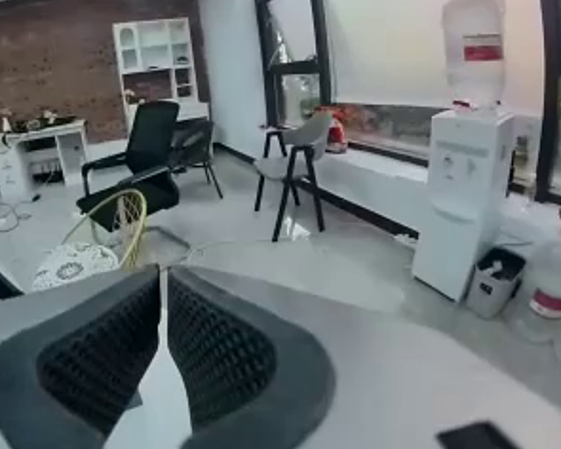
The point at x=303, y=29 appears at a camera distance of 2.71 meters.
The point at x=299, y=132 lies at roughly 2.31 meters from the camera.
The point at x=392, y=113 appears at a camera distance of 2.39 meters.
